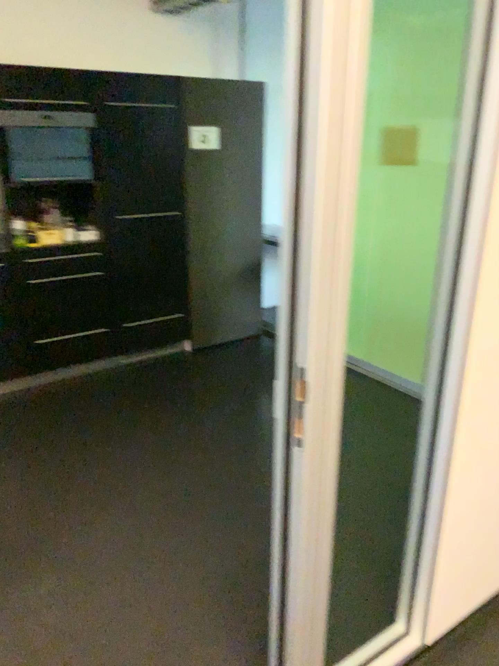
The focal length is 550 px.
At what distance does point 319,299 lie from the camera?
1037 millimetres

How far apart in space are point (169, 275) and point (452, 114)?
2025 millimetres

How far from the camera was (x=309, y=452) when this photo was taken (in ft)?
3.75

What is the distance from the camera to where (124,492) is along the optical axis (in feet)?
8.25

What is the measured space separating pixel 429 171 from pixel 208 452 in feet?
6.63

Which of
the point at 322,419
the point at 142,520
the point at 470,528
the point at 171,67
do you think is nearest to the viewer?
the point at 322,419

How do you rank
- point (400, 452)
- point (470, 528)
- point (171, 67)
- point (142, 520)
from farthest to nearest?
point (171, 67)
point (400, 452)
point (142, 520)
point (470, 528)

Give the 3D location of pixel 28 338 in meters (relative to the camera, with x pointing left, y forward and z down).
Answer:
(1.35, 3.38, 0.08)

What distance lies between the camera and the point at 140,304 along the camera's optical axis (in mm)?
3754

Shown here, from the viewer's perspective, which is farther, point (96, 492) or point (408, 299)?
point (408, 299)

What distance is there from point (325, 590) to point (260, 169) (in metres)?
3.32

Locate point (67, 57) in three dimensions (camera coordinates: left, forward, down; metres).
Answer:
(1.18, 3.59, -1.75)

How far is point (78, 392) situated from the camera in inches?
136

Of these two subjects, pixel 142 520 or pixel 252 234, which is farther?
pixel 252 234

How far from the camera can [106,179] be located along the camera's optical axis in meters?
3.39

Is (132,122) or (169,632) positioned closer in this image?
(169,632)

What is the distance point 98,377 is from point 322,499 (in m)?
2.73

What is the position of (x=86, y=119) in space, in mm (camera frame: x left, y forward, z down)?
(951, 3213, -1204)

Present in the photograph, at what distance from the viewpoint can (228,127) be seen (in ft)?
12.3

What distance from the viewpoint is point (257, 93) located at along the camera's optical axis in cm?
389

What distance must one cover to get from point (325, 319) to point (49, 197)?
316cm

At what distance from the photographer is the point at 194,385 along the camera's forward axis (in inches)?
141

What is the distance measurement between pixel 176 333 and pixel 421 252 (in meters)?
1.76
